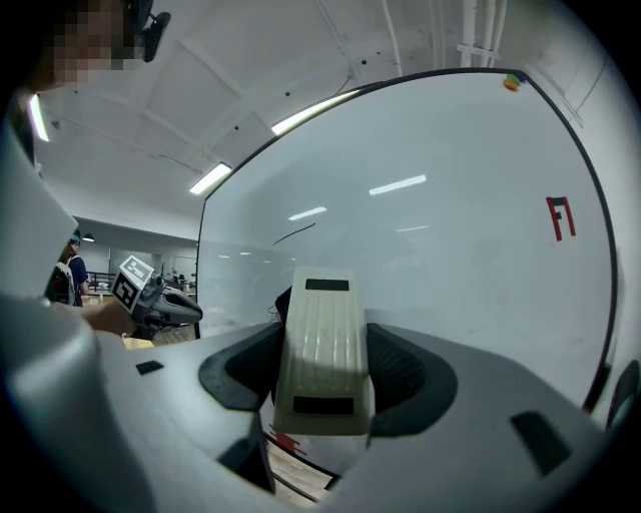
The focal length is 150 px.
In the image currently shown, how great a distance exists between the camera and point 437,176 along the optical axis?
162 millimetres

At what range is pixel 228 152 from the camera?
2.689 m

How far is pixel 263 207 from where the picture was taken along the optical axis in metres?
0.341

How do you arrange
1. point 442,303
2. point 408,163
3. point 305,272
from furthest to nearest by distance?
point 408,163 > point 442,303 > point 305,272

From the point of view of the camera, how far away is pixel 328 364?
7.8cm

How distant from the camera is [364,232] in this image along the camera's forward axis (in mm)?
209

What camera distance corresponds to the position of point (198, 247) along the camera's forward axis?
60.4 centimetres

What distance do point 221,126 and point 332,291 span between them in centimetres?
353.0

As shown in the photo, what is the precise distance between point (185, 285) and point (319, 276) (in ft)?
21.752

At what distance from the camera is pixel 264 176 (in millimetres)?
360

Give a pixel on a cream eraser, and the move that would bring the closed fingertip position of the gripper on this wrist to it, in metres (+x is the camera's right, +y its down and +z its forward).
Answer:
(321,346), offset (0.006, 0.004, -0.024)

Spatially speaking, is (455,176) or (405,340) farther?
(455,176)

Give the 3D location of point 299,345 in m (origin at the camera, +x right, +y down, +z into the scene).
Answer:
(-0.013, 0.056, 0.082)

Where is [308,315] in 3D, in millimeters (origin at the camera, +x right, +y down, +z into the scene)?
(-8, 40, 91)

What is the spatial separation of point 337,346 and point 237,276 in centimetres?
37.0

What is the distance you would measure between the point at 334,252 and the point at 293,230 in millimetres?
96

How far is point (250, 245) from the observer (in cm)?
35.0

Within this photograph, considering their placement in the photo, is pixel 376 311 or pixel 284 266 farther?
pixel 284 266
